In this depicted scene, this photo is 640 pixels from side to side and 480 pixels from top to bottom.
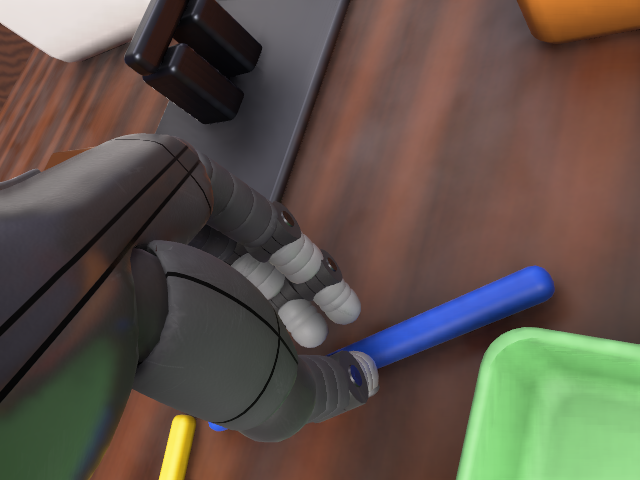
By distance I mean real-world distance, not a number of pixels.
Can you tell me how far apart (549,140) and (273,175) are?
0.373 feet

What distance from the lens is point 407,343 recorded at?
0.487ft

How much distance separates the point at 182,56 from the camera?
236mm

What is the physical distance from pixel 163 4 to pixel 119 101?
169mm

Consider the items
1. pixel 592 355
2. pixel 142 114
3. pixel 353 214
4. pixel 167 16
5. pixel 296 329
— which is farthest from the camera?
pixel 142 114

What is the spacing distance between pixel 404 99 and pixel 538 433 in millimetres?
131

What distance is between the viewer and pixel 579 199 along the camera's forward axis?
0.143 metres

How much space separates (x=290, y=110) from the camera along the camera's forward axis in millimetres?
234

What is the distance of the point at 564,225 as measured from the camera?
0.468 feet

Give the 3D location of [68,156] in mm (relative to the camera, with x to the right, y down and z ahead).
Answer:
(-136, -45, 273)

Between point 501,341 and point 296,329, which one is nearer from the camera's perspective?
point 501,341

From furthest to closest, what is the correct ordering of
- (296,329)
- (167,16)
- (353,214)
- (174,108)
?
1. (174,108)
2. (167,16)
3. (353,214)
4. (296,329)

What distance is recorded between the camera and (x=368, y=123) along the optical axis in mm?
208

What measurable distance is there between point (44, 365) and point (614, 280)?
12.9 cm

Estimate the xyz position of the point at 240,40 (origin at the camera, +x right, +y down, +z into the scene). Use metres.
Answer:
(-0.041, -0.103, 0.261)

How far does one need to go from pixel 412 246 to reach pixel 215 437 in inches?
4.09

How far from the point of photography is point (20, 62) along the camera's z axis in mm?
1471

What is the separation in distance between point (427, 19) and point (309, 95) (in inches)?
2.35

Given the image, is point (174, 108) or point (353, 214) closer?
point (353, 214)

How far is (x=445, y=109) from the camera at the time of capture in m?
0.186

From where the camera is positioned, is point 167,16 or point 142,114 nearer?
point 167,16

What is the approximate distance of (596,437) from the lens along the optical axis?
0.381 feet

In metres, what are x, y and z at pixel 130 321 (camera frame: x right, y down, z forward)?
(-0.026, 0.011, 0.068)
